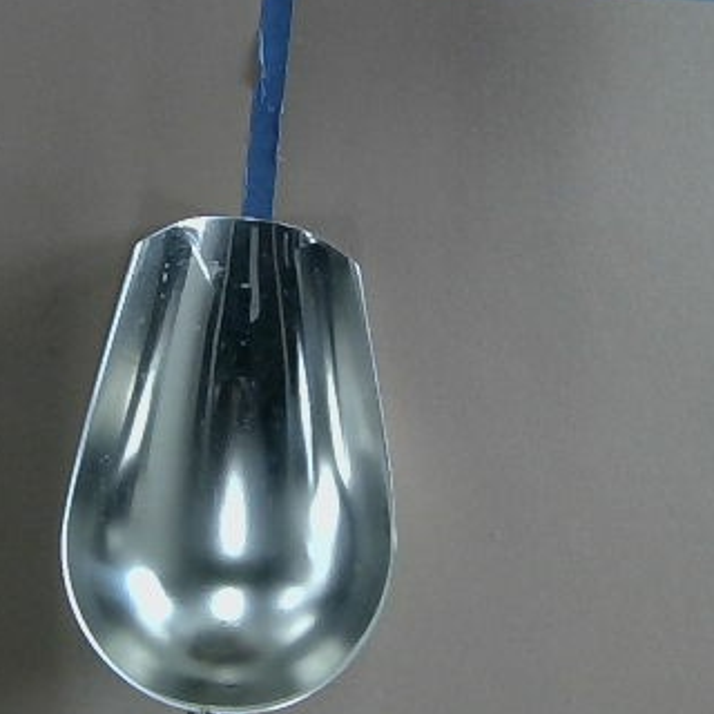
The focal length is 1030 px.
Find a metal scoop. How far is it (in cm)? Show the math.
Position in the image: (228, 538)
Opposite edges: (65, 518), (389, 565)
Apparent span = sqrt((389 - 65)**2 + (565 - 518)**2) = 327 px
Physical span ~ 9.9 cm
Distance from the camera = focal length * physical span / apparent span = 1030 * 9.9 / 327 = 31.2 cm
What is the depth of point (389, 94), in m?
0.338
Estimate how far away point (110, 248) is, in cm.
33.8
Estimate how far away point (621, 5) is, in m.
0.337
